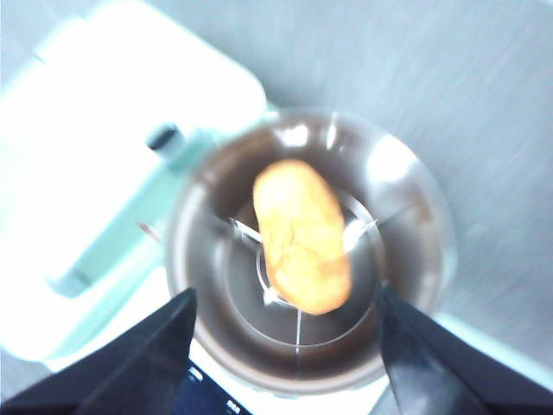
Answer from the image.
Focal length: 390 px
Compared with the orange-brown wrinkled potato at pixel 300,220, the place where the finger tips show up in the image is lower.
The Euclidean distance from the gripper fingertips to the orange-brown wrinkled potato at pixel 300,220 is 9.8 cm.
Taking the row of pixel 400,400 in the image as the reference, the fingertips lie above it.
